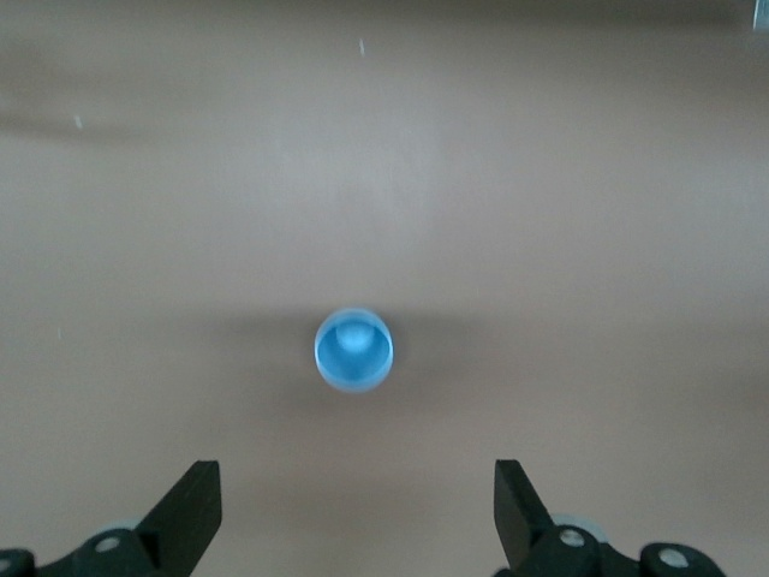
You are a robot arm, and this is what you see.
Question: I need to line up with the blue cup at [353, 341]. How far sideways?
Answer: 31 millimeters left

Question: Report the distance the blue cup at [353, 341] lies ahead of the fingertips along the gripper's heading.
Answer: 381 millimeters

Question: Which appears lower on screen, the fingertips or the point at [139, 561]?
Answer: the point at [139, 561]

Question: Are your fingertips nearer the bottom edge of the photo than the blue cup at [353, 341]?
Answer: yes

